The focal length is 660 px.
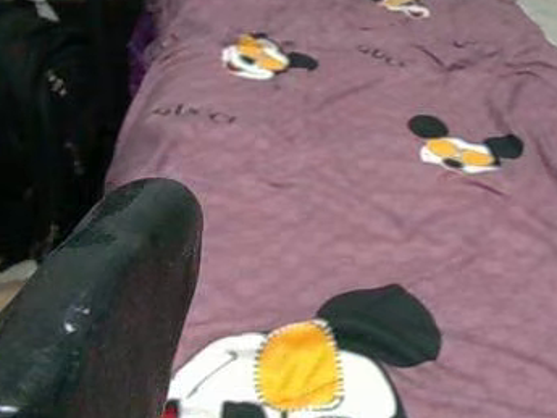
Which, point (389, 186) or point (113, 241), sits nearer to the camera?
point (113, 241)

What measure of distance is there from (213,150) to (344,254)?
21.8 cm

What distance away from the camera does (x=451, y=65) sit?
0.940m

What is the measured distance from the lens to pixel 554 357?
0.511 m

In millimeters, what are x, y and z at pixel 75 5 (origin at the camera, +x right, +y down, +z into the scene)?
(-332, -338, 1133)

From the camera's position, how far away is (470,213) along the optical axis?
664mm

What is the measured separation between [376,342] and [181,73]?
51.6cm

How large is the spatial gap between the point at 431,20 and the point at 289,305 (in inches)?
27.42

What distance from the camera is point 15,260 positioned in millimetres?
1198

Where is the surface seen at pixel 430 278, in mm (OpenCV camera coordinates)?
(137, 62, 588)

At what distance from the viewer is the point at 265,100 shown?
0.844 metres

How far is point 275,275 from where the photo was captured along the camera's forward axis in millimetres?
593

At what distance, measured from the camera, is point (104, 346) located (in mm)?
69

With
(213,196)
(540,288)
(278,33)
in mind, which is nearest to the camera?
(540,288)

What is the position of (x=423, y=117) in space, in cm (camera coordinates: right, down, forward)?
(18.6, -11.8, 82.6)

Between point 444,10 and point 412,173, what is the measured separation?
51.6 cm

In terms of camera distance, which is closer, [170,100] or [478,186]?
[478,186]

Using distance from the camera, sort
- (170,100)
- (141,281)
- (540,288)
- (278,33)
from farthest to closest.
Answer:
(278,33), (170,100), (540,288), (141,281)

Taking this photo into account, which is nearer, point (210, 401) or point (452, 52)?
point (210, 401)

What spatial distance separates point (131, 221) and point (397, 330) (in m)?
0.473

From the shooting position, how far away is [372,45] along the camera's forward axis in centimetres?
97.2

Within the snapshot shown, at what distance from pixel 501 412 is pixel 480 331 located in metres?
0.083

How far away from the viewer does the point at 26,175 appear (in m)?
1.094
